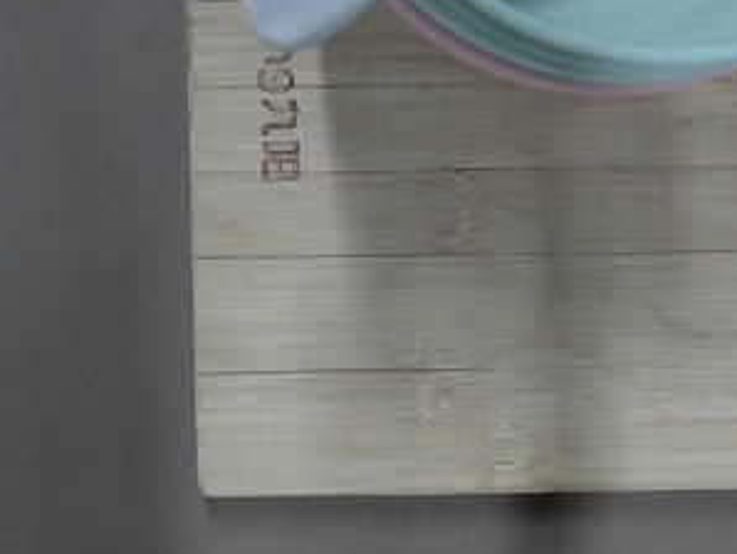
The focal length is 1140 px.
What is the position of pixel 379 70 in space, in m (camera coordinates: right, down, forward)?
(0.003, -0.054, 0.306)

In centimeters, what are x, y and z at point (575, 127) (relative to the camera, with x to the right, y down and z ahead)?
(5.4, -3.9, 30.7)

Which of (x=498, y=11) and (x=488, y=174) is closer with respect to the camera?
(x=498, y=11)

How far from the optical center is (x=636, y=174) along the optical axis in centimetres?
30.8

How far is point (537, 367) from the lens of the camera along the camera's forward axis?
1.003ft

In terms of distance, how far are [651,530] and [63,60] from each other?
0.21 m

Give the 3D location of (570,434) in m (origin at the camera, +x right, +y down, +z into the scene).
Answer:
(0.054, 0.042, 0.306)

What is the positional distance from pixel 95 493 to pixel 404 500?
8.6 centimetres

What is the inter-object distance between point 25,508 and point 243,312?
0.273 ft

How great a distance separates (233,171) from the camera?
0.30 meters

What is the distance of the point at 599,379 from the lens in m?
0.31

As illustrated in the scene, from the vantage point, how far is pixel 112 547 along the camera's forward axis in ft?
1.03

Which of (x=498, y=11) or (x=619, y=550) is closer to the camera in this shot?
(x=498, y=11)

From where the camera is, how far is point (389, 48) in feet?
1.00

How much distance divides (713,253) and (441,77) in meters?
0.09

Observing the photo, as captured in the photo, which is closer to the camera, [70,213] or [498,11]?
[498,11]

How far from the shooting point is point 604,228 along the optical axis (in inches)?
12.09

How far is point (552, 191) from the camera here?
0.31 meters

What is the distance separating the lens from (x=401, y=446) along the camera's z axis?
30.4cm

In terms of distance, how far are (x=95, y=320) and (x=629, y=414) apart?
14.8 centimetres

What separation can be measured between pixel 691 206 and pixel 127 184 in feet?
0.50
